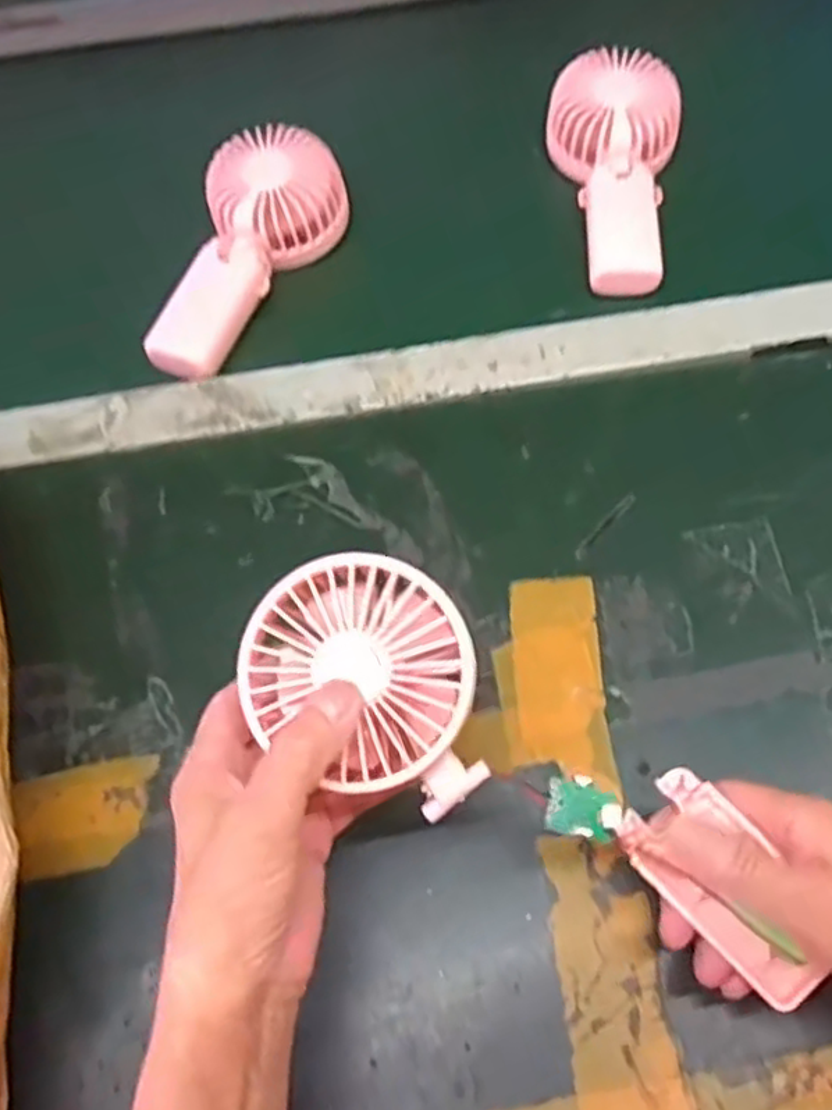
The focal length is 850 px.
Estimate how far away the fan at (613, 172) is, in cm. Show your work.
Endpoints: (613, 48), (613, 297)
Real span ≈ 16.5 cm
Span in pixels = 297 - 48 = 249 px
Depth = focal length × real span / span in pixels = 850 × 16.5 / 249 = 56.3 cm
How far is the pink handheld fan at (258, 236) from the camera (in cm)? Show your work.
Endpoints: (298, 126), (204, 379)
Real span ≈ 17.0 cm
Span in pixels = √((298 - 204)² + (379 - 126)²) = 270 px
Depth = focal length × real span / span in pixels = 850 × 17.0 / 270 = 53.5 cm
